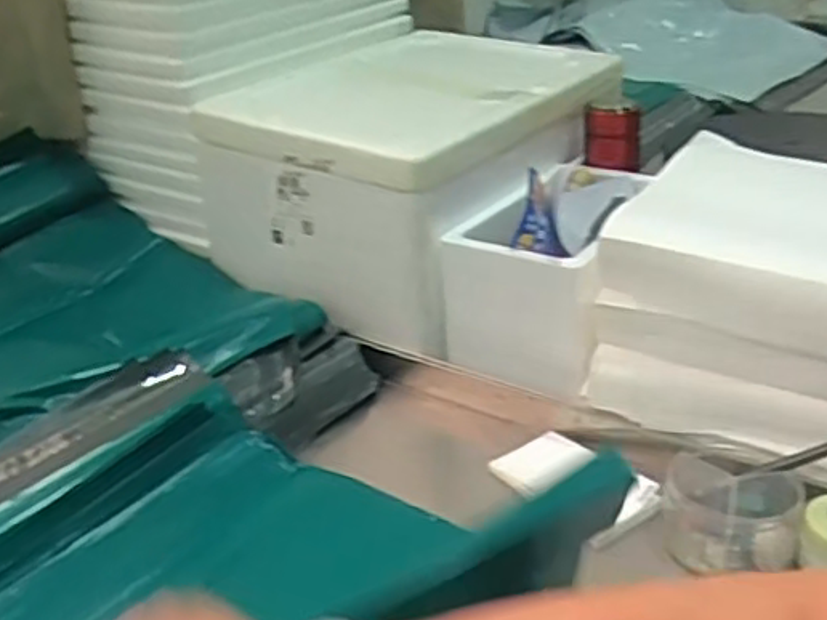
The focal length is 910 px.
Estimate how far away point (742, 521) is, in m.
0.660
